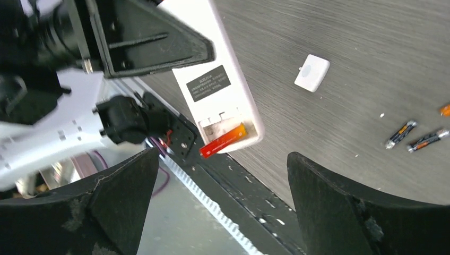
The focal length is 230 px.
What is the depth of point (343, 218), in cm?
7.8
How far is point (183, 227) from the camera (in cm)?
51.7
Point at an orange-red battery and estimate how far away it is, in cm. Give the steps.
Pixel: (238, 133)
Edge pixels: (201, 155), (245, 128)
Size in the image = √((245 - 201)² + (155 - 128)²) = 52 px
Actual size ≈ 4.3 cm
Distance = focal length × actual size / size in the image = 230 × 4.3 / 52 = 19.0 cm
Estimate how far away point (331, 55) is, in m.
0.33
